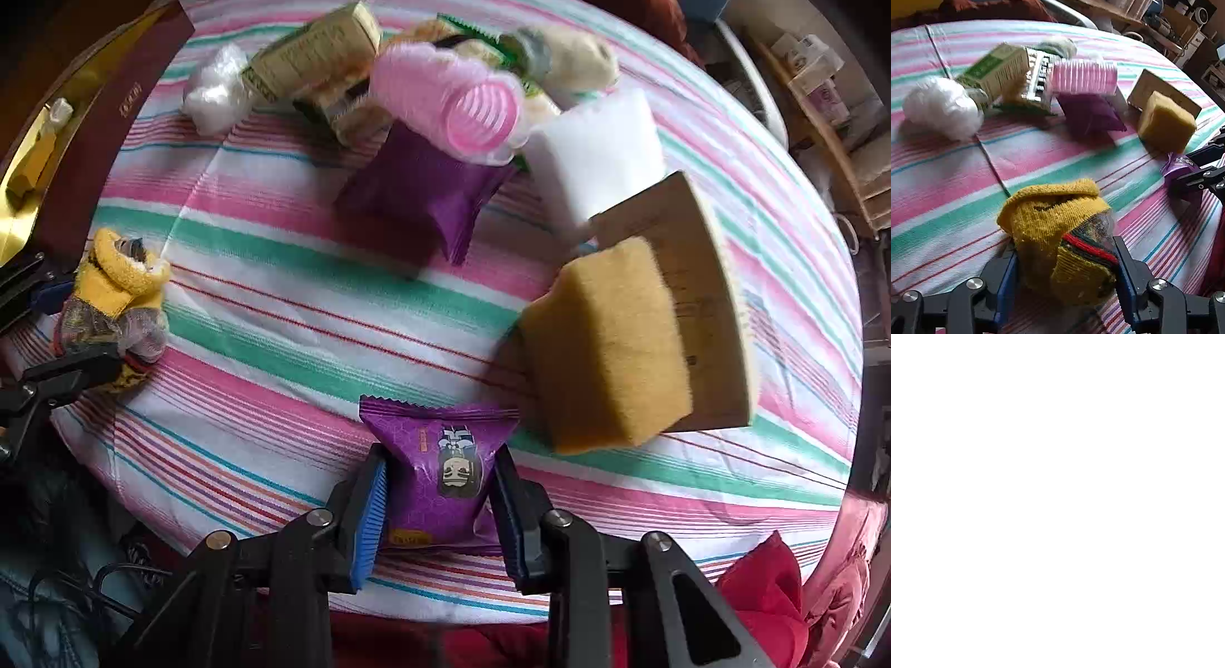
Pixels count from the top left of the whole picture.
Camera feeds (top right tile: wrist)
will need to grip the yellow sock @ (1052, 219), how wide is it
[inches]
Around 1.8 in across.
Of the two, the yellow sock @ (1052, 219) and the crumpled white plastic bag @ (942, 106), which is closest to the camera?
The yellow sock, by the look of it.
